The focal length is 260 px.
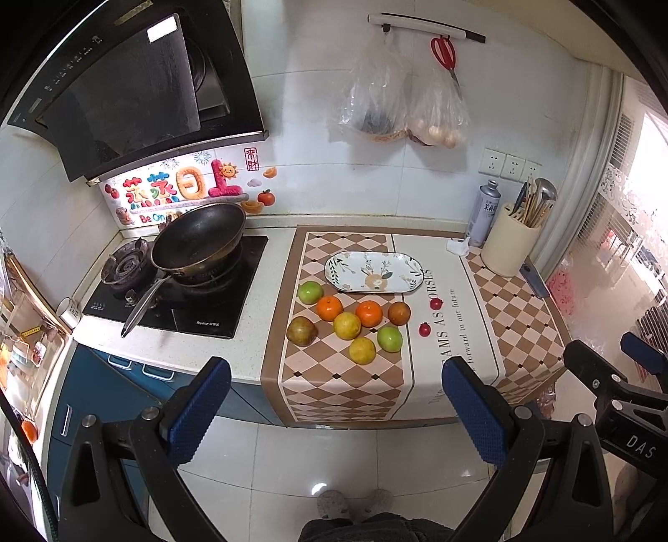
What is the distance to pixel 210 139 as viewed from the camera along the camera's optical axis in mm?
568

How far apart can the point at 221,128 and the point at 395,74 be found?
46.8 cm

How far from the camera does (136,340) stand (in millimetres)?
561

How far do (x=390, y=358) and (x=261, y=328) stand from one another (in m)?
0.32

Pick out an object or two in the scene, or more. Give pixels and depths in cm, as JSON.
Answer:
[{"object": "stove", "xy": [208, 323], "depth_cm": 61.0}, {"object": "colourful wall sticker", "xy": [183, 192], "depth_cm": 79.1}]

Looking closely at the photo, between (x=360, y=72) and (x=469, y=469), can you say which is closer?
(x=360, y=72)

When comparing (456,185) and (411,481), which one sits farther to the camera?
(411,481)

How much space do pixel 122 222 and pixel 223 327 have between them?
0.86 metres

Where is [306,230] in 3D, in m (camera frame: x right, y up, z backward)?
(-0.102, 0.182, -0.876)

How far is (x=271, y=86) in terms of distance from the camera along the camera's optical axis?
21.29 inches

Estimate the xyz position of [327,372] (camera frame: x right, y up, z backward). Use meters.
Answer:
(-0.018, -0.194, -0.529)

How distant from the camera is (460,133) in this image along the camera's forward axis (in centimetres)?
53.6

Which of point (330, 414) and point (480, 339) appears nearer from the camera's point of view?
point (480, 339)

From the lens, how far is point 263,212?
871 mm

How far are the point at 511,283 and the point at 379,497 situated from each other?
102.7 centimetres

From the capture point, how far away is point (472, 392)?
81 millimetres

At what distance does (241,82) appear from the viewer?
429mm

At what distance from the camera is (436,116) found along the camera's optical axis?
0.51m
